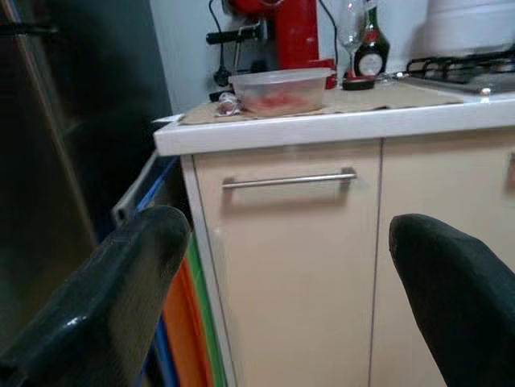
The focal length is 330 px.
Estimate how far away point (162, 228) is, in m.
0.086
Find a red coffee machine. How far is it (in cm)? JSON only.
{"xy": [292, 18], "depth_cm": 76.7}
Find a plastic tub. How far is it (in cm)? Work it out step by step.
Pixel: (285, 92)
Opposite edges: (238, 97), (324, 88)
Size in pixels = sqrt((324 - 238)**2 + (97 - 88)**2) = 86 px
Real size ~ 13.5 cm
Distance from the camera = focal length * real size / size in pixels = 330 * 13.5 / 86 = 51.8 cm
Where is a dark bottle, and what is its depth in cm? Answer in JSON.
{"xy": [371, 56], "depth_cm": 85.2}
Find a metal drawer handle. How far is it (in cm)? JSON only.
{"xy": [348, 175], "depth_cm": 49.6}
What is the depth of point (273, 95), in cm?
48.4
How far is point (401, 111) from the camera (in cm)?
46.8
